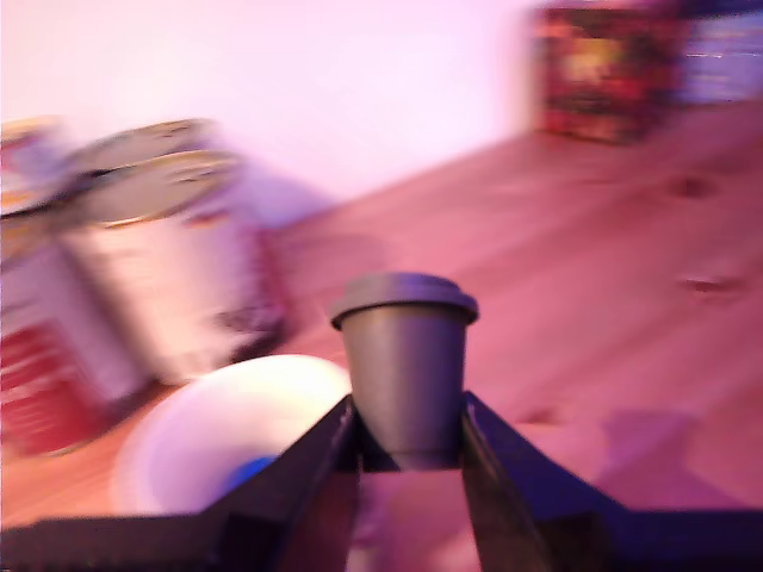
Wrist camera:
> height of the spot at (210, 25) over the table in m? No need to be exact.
0.18 metres
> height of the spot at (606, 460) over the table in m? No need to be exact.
0.00 metres
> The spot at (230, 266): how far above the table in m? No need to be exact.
0.07 metres
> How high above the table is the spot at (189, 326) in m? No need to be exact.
0.05 metres
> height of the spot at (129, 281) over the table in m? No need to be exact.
0.08 metres
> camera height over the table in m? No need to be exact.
0.22 metres
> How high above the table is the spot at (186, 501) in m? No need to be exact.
0.06 metres
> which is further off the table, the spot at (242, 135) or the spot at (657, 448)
The spot at (242, 135)
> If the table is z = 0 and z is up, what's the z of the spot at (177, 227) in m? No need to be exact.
0.11 metres
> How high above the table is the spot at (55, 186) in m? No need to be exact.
0.13 metres
